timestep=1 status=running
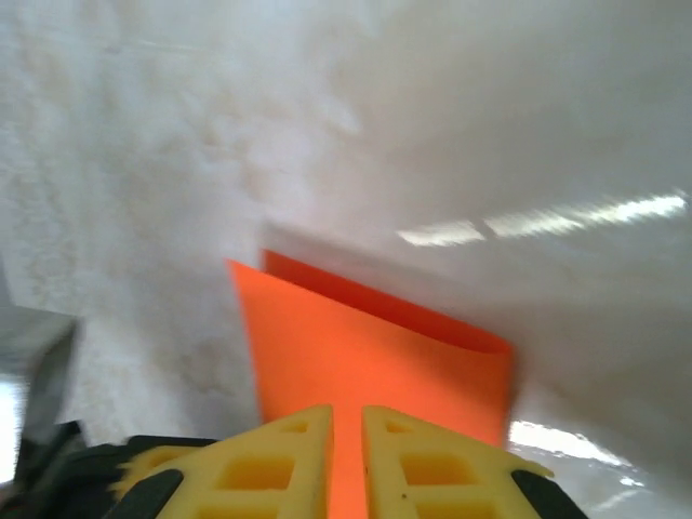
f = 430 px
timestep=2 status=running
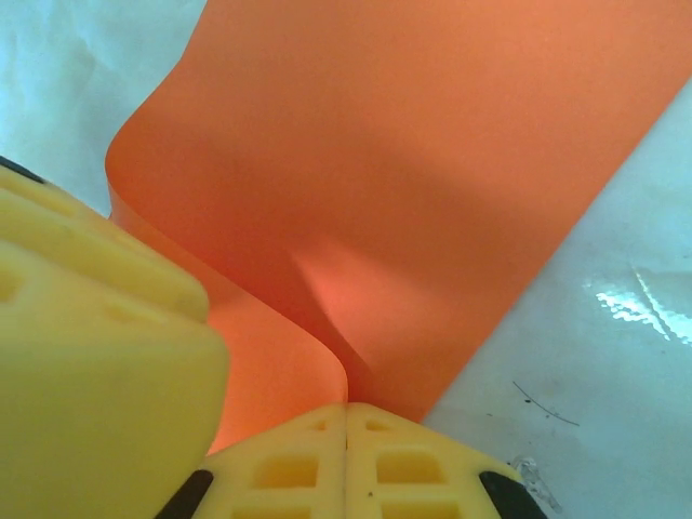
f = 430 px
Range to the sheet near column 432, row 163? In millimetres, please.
85 millimetres
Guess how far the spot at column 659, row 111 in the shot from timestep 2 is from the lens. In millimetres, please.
73 millimetres
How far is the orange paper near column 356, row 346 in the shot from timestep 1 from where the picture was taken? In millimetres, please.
132 millimetres
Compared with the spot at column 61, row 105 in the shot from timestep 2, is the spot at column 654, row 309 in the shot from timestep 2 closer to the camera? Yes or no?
yes
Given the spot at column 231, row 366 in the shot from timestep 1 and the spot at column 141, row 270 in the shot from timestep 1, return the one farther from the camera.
the spot at column 141, row 270 in the shot from timestep 1
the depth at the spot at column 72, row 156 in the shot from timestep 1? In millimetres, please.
277 millimetres
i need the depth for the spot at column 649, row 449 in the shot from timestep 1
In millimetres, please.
83 millimetres
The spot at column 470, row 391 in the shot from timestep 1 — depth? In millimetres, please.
107 millimetres
